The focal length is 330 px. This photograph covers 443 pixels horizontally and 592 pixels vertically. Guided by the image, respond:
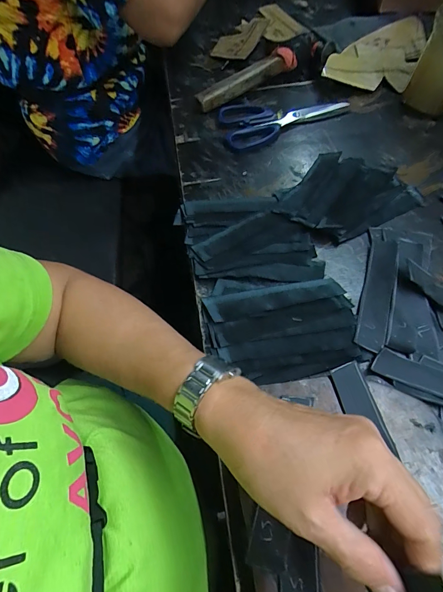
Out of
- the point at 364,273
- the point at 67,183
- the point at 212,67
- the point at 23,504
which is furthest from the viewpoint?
the point at 67,183

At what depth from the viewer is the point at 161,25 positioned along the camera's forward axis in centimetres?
49.8

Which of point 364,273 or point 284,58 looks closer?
point 364,273

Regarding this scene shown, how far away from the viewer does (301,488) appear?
0.170m

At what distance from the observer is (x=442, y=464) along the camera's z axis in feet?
0.837

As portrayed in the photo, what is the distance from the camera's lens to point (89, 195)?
0.763 meters

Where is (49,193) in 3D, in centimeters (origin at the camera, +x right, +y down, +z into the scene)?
(-41.6, -24.9, 79.9)

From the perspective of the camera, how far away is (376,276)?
1.139 ft

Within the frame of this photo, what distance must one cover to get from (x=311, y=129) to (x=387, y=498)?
44.7 centimetres

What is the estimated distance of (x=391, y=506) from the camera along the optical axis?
0.165m

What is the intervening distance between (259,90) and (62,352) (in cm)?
45.4

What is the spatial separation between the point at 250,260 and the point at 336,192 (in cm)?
14.0

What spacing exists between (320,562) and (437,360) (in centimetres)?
19.7

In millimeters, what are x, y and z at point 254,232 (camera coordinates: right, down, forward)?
(37, -71, 373)

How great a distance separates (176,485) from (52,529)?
5.19 inches

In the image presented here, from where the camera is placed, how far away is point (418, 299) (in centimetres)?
32.4

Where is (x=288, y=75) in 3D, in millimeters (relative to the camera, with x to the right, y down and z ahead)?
(99, -329, 492)

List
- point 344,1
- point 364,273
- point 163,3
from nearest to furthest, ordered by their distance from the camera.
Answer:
point 364,273 → point 163,3 → point 344,1

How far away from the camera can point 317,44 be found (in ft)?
1.577

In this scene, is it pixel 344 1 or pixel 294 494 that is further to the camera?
pixel 344 1

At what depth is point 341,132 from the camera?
0.452 meters

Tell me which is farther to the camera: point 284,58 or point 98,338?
point 284,58

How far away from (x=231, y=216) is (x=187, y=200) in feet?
0.209
